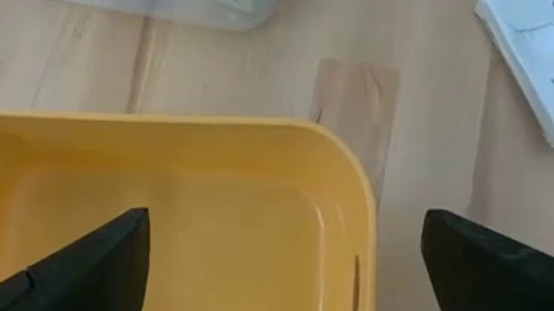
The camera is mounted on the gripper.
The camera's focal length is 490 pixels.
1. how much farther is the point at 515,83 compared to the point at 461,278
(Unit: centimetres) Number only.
16.9
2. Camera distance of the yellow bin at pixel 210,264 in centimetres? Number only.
25.6
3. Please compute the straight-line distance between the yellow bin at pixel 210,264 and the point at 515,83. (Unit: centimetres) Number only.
18.6
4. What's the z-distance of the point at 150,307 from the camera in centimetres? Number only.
25.5
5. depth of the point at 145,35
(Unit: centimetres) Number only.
27.9
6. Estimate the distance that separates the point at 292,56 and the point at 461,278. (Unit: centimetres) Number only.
19.6
